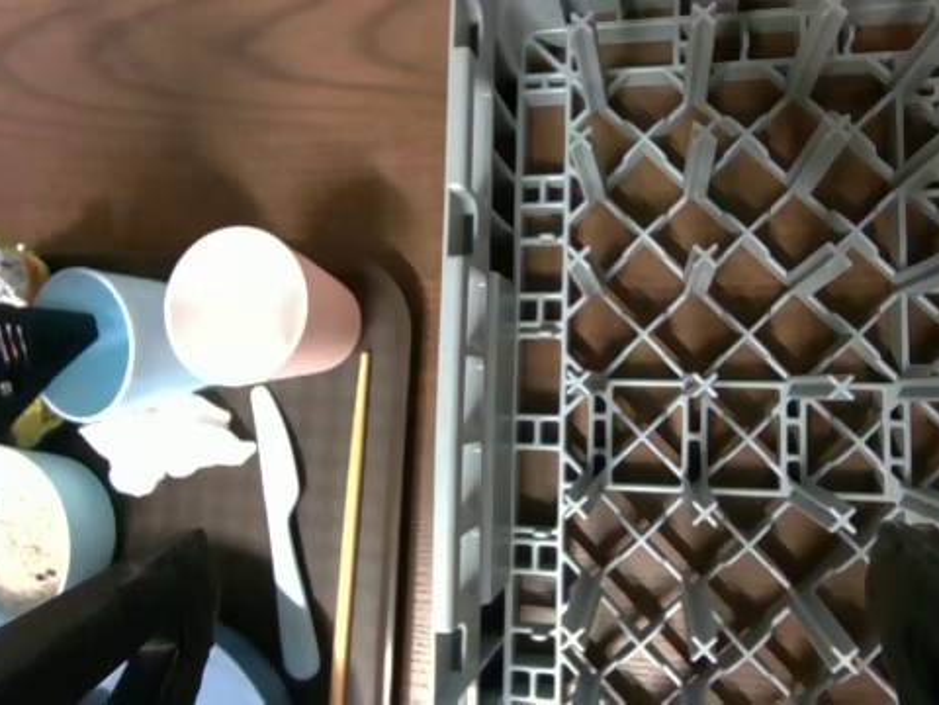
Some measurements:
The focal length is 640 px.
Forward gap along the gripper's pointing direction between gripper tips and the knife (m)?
0.240

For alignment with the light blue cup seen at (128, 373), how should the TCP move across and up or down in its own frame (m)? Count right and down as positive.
(-0.205, 0.067)

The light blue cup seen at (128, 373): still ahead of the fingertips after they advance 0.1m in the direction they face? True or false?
True

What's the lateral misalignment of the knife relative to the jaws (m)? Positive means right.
-0.160

